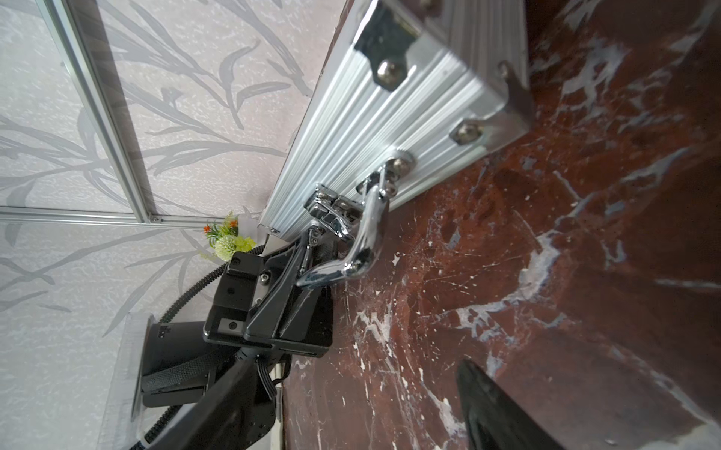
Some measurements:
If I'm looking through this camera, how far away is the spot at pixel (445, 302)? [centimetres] ~20.7 centimetres
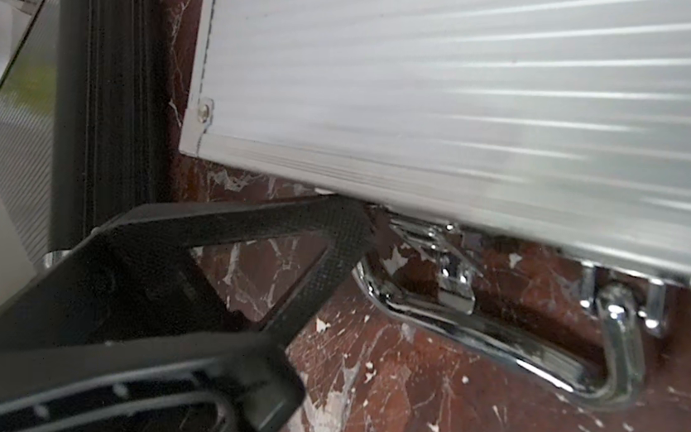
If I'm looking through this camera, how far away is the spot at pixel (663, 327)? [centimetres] ~13.6 centimetres
